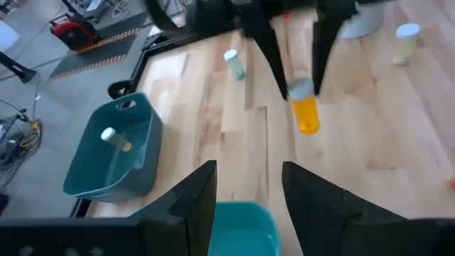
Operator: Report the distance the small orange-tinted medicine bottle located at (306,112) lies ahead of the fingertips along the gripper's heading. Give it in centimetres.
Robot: Approximately 13cm
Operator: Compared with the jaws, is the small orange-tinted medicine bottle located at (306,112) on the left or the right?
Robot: Right
